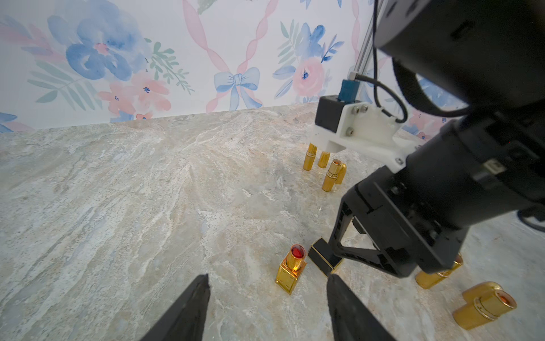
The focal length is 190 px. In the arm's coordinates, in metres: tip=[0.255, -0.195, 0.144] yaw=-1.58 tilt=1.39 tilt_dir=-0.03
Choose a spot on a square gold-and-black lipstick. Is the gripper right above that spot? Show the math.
Square gold-and-black lipstick: at (290, 268)
Going straight down, the gripper lands: below the image
Error right in the image: about 0.034 m
Error up in the image: about 0.058 m
Image right, in the arm's axes = (cos(yaw), sin(yaw)) = (cos(-1.58), sin(-1.58)) = (-0.009, -1.000)
Image up, in the arm's axes = (-sin(yaw), cos(yaw)) = (1.000, -0.009)
Move = error right * image right + error up * image up = 0.034 * (-0.009, -1.000) + 0.058 * (1.000, -0.009) = (0.058, -0.035) m
New position = tip + move = (0.255, -0.195) + (0.058, -0.035) = (0.313, -0.230) m
Distance to move = sqrt(0.058^2 + (-0.035)^2) = 0.068 m
Lined up (within 0.02 m)? 0.068 >= 0.02, so no
